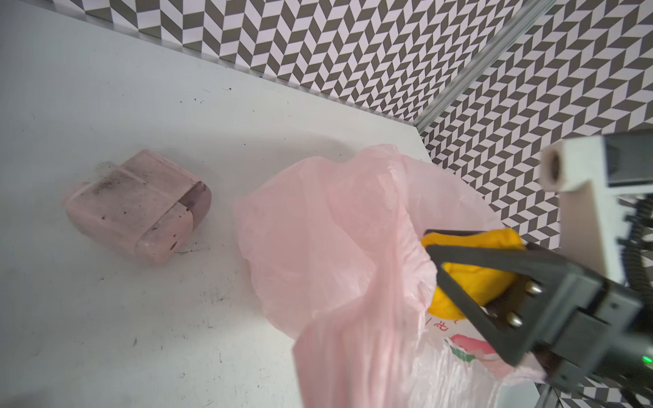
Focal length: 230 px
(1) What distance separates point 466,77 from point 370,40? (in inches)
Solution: 12.4 in
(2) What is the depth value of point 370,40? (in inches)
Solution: 17.7 in
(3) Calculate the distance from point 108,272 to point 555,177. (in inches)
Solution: 14.3 in
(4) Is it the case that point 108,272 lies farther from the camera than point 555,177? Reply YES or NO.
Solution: YES
